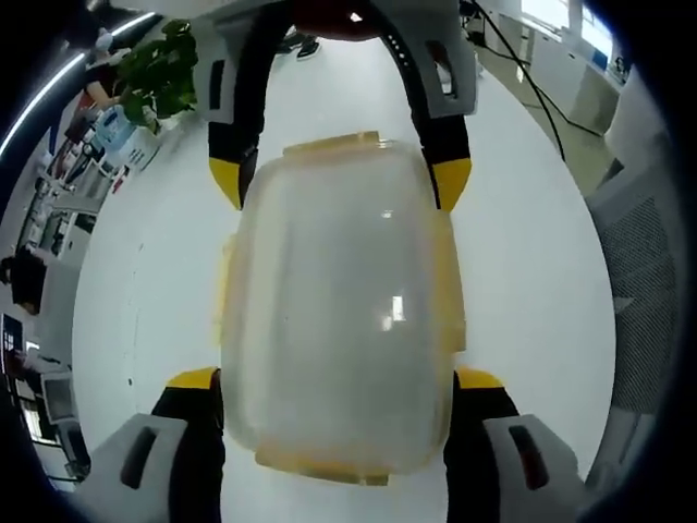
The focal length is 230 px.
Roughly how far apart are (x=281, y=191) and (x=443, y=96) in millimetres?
138

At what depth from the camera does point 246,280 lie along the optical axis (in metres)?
0.16

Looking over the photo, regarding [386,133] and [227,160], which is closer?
[227,160]

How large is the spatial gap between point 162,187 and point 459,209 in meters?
0.45

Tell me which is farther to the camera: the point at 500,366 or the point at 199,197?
the point at 199,197

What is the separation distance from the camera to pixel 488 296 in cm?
14.3

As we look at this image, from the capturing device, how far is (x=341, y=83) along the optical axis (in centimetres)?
28.0

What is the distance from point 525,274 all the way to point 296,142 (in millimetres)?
270

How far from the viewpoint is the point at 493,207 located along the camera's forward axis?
0.538 feet

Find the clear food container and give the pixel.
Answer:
(339, 327)

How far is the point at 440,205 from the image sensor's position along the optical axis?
0.387 ft

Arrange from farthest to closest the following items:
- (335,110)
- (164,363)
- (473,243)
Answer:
(335,110) → (164,363) → (473,243)

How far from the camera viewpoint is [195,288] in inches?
7.99

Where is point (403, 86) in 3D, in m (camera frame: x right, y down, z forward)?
(0.085, -0.252, 0.249)

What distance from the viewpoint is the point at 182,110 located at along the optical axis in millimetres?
371

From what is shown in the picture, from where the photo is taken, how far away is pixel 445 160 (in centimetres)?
9.5

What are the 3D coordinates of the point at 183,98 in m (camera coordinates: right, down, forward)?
(-0.328, -0.337, 0.289)
